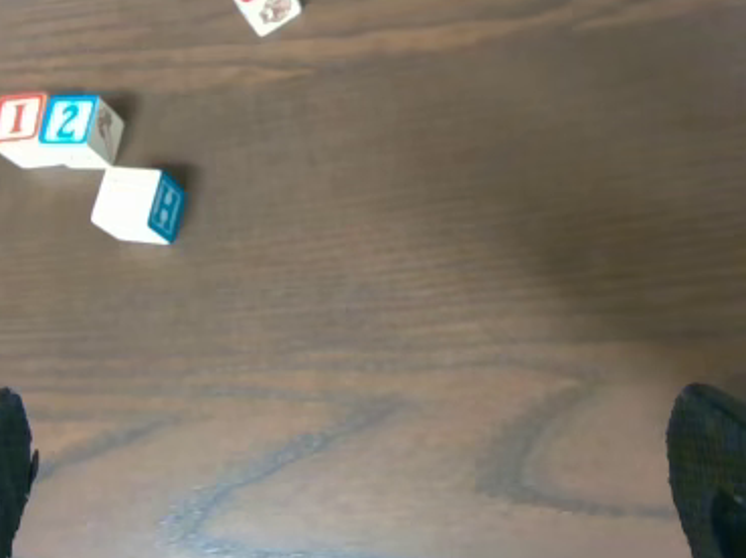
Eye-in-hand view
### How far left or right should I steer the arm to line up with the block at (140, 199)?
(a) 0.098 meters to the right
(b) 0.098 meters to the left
b

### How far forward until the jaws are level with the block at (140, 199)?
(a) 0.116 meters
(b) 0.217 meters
b

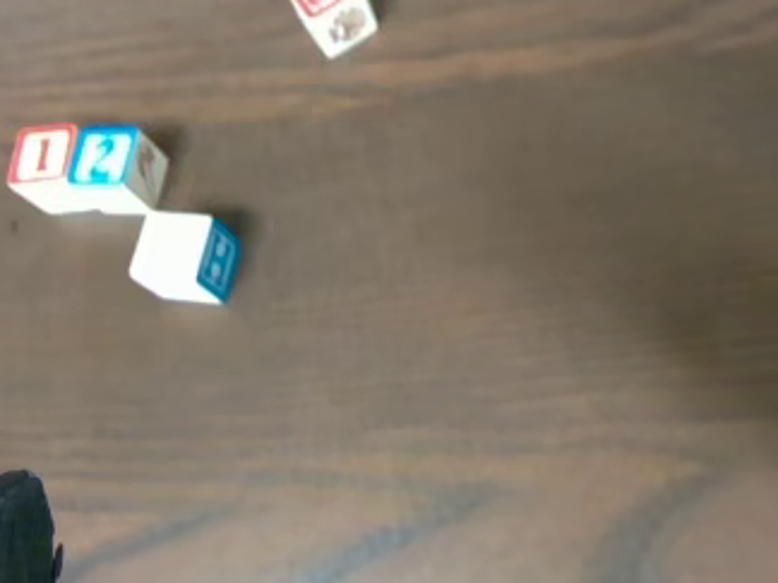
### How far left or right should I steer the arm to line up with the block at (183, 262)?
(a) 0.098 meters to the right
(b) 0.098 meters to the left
b

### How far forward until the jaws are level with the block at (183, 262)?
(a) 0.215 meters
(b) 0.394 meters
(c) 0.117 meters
a

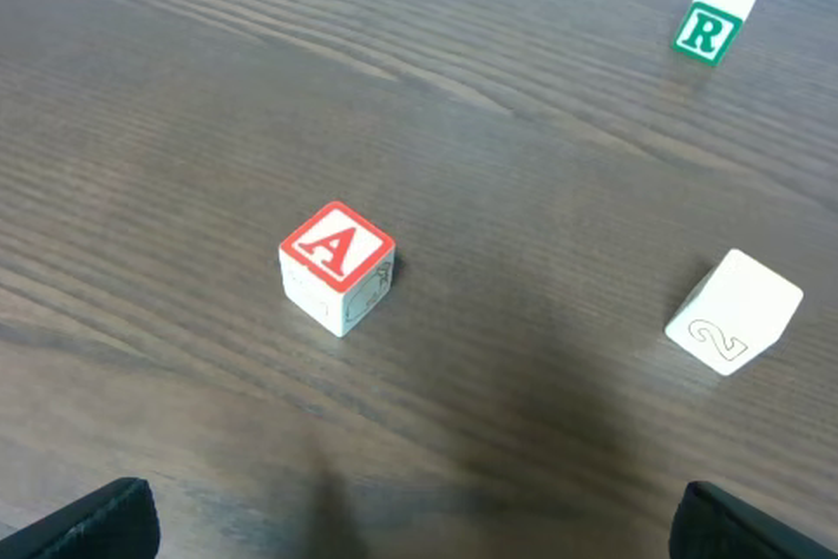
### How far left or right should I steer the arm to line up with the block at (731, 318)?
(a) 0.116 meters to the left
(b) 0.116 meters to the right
b

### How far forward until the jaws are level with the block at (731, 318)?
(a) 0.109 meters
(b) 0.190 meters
a

